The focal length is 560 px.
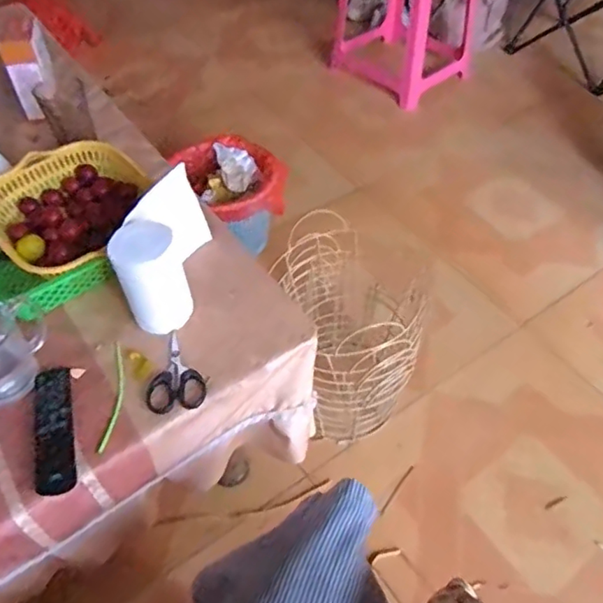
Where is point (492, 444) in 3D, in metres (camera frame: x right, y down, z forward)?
(0.374, 0.278, 1.064)

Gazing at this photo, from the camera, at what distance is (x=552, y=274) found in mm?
1323

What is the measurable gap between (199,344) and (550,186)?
123.5cm

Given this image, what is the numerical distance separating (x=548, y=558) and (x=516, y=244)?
2.498 feet

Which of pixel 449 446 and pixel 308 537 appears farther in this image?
pixel 449 446

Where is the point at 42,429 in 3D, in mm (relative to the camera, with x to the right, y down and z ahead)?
(-269, 133, 602)

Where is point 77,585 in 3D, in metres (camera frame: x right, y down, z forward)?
(-0.349, 0.445, 0.903)

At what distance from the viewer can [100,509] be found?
0.632 meters

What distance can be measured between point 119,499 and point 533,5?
2112 mm

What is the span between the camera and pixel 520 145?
5.335 ft

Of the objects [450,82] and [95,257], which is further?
[450,82]

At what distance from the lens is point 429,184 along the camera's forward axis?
5.086 feet

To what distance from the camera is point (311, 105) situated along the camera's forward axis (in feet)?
5.846

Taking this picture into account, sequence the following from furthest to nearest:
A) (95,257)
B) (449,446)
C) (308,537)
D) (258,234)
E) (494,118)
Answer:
(494,118) > (258,234) > (449,446) > (95,257) > (308,537)

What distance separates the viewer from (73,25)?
184.4 cm

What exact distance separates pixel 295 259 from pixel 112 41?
1323mm

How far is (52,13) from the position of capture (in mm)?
1837

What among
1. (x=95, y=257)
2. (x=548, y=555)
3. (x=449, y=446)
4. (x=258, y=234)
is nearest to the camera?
(x=95, y=257)

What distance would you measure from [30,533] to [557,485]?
0.862 m

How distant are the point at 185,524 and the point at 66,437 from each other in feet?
1.411

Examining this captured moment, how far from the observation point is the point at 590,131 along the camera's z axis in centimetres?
162.4

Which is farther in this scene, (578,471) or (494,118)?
(494,118)

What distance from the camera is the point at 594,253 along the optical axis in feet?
4.468
